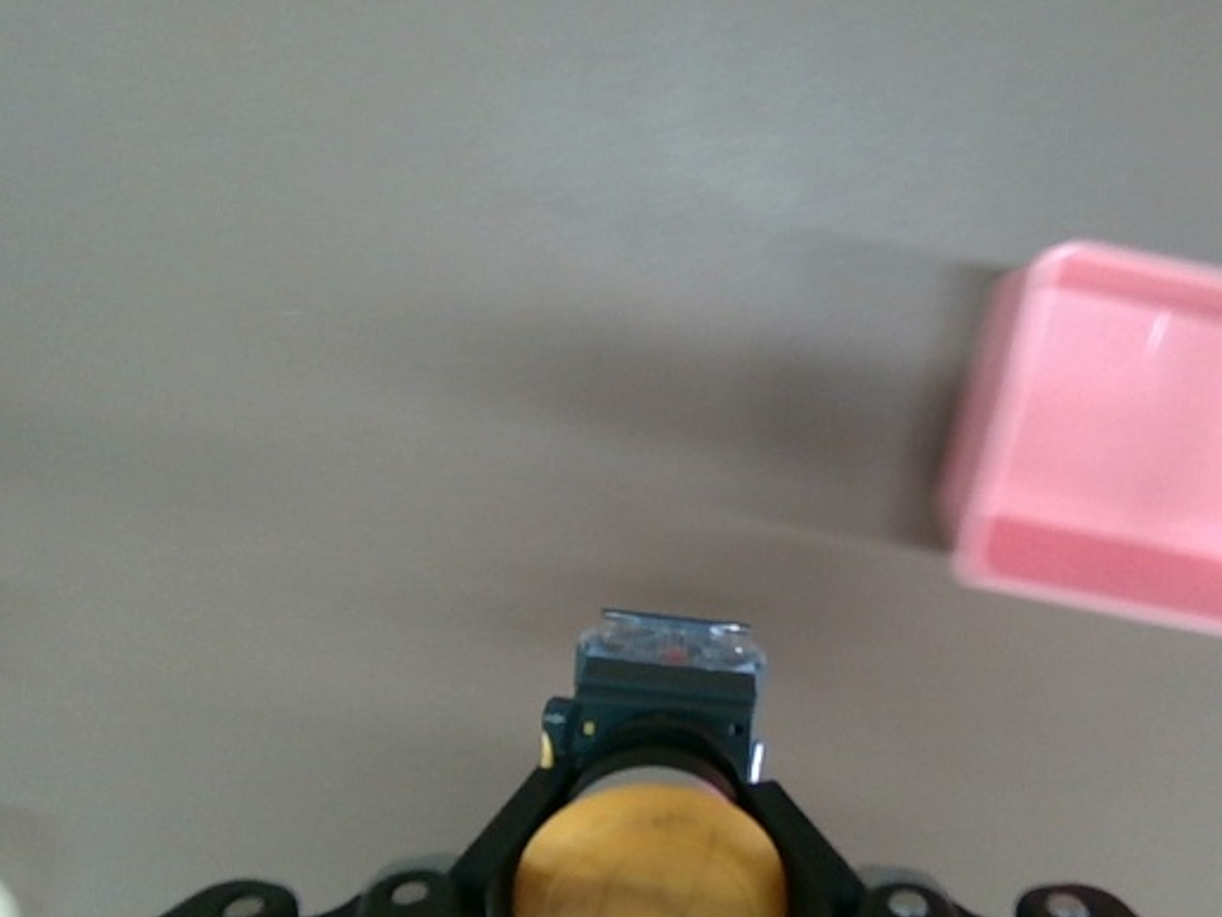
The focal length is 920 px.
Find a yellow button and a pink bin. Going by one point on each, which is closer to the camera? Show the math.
Yellow button: at (653, 887), depth ~ 12.1 cm
Pink bin: at (1209, 450), depth ~ 35.2 cm
Comparison: 12.1 < 35.2
Closer to the camera: yellow button
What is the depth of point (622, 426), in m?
0.352
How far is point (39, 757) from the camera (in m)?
0.388
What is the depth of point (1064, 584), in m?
0.299
